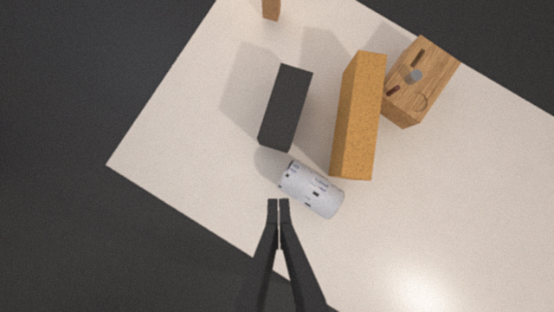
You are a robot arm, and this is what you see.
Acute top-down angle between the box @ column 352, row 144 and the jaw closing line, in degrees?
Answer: 80
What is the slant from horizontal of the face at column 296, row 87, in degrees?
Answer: 0
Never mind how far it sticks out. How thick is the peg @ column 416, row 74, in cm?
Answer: 2
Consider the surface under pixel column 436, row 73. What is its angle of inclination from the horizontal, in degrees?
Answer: 0
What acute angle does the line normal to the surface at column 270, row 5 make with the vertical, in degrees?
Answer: 90
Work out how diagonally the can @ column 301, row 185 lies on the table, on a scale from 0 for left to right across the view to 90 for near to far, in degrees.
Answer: 33
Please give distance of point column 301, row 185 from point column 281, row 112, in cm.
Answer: 14
